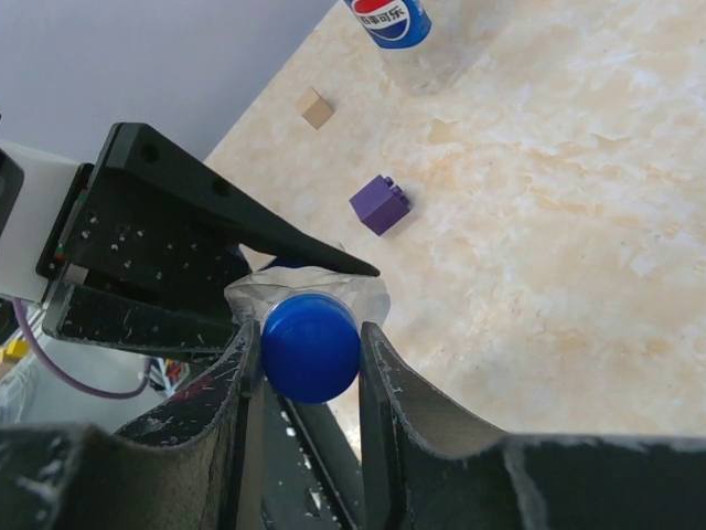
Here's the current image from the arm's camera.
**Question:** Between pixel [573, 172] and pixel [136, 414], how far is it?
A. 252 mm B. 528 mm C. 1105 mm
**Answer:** B

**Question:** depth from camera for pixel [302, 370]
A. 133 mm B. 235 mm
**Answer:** A

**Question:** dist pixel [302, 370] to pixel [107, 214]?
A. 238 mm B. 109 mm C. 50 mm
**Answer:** B

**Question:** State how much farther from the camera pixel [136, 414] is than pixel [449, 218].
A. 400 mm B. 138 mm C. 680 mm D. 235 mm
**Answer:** B

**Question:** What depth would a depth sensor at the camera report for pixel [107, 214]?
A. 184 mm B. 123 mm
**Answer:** A

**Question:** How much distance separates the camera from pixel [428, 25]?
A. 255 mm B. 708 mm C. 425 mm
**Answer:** C

